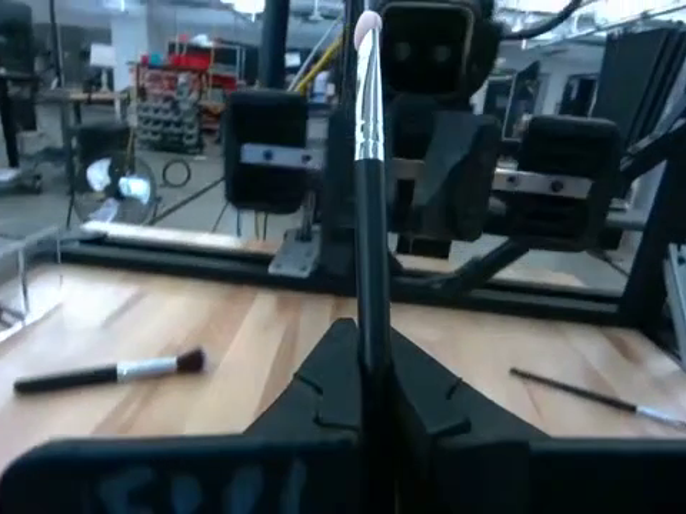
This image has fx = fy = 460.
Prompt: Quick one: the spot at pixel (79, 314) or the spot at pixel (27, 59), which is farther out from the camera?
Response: the spot at pixel (27, 59)

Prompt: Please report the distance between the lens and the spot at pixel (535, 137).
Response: roughly 213 mm

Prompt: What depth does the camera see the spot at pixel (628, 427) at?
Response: roughly 372 mm

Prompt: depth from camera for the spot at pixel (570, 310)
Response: roughly 550 mm

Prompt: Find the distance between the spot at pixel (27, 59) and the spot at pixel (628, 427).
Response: roughly 4368 mm

